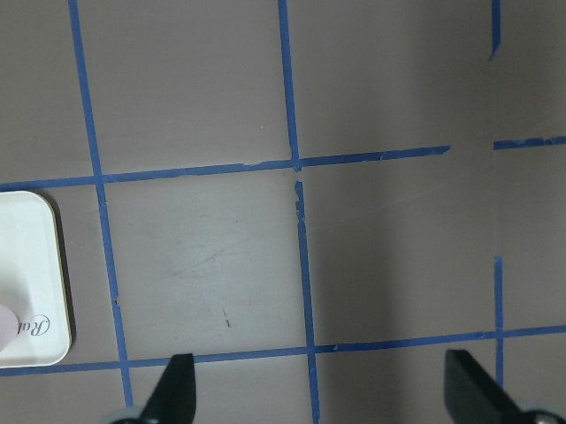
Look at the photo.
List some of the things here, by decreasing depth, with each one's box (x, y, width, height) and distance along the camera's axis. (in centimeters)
1. white rectangular tray: [0, 192, 71, 175]; 51.3 cm
2. pale pink round object: [0, 304, 19, 47]; 50.3 cm

